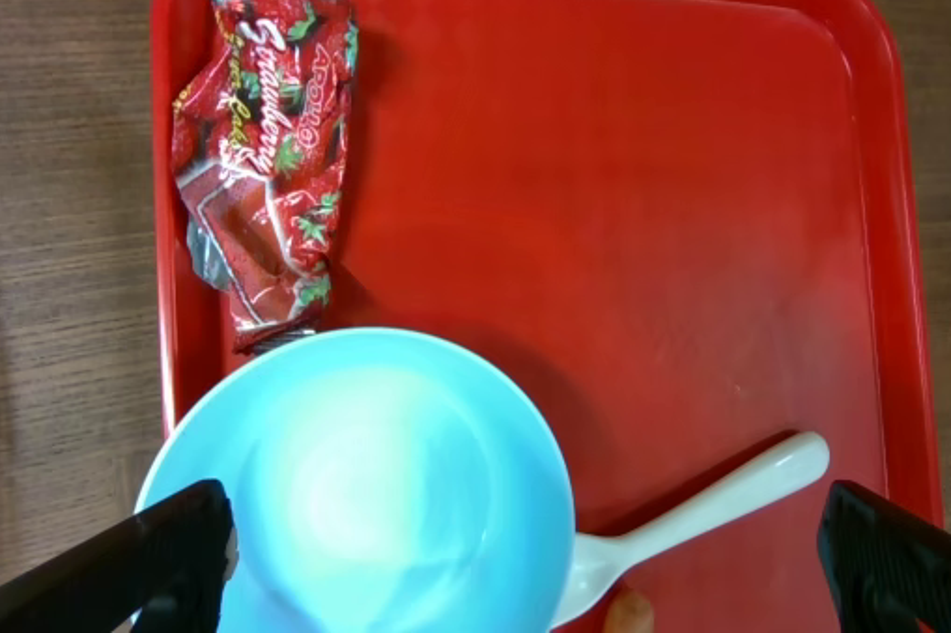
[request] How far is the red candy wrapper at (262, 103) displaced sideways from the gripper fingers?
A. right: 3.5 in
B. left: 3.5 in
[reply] B
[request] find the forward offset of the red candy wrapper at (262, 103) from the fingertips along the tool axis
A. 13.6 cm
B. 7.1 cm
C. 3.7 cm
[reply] A
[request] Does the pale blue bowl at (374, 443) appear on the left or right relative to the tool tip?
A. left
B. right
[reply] A
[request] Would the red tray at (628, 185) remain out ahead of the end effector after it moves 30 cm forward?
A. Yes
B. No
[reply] B
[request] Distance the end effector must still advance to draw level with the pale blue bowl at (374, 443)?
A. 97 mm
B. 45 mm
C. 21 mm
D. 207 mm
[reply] A
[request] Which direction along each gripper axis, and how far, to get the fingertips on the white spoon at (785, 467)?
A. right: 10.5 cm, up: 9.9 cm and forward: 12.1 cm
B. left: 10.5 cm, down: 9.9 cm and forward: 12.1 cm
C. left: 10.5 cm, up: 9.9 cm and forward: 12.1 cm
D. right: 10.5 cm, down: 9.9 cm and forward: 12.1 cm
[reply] D
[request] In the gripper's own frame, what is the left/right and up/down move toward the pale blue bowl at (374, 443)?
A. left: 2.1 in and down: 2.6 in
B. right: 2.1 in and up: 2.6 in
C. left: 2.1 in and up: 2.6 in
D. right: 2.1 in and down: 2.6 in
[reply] A
